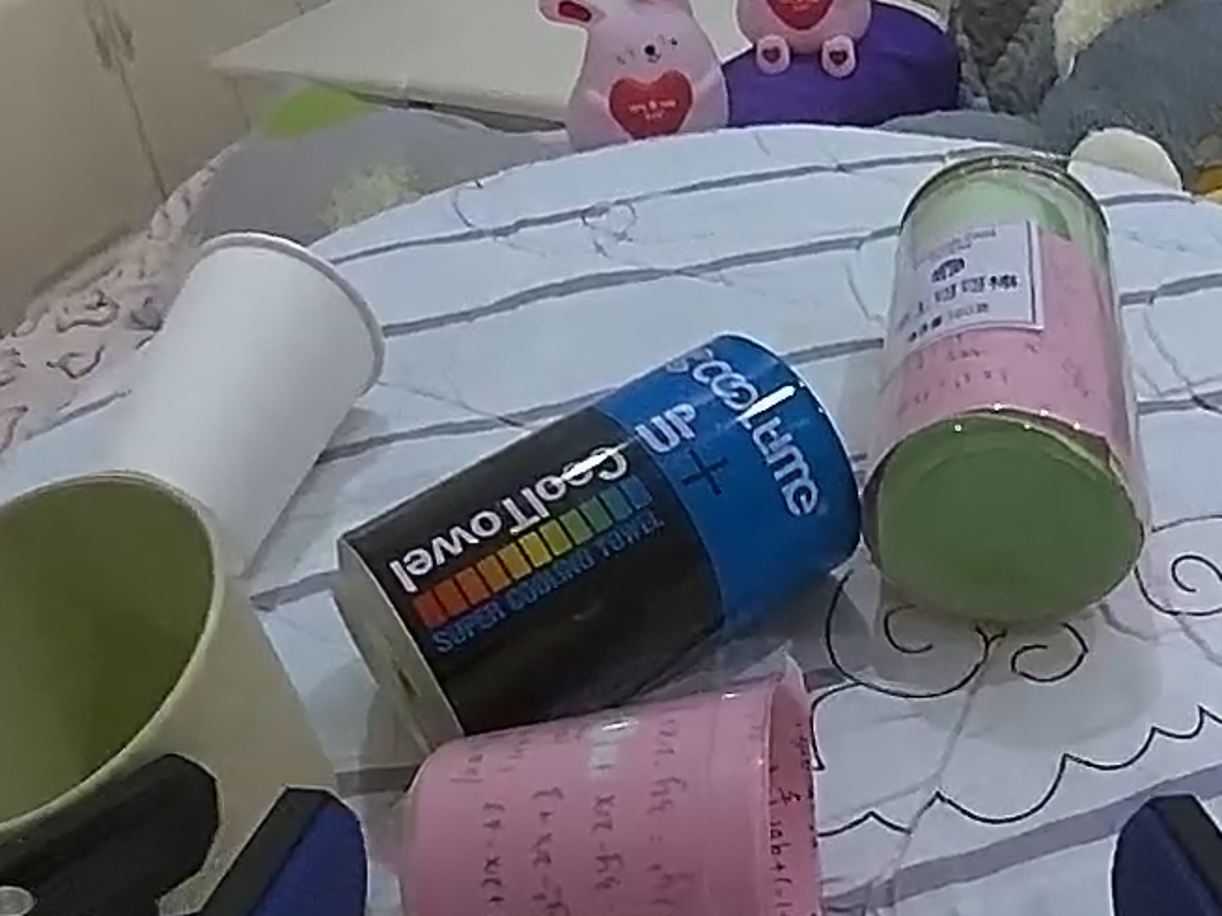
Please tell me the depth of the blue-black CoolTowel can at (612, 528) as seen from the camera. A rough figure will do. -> Looking through the camera, the blue-black CoolTowel can at (612, 528) is about 9 in away.
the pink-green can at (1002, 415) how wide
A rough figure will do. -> Side to side, the width of the pink-green can at (1002, 415) is about 2 in.
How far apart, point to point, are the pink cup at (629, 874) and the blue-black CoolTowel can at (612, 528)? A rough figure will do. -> A straight line from the pink cup to the blue-black CoolTowel can at (612, 528) would be 3 in long.
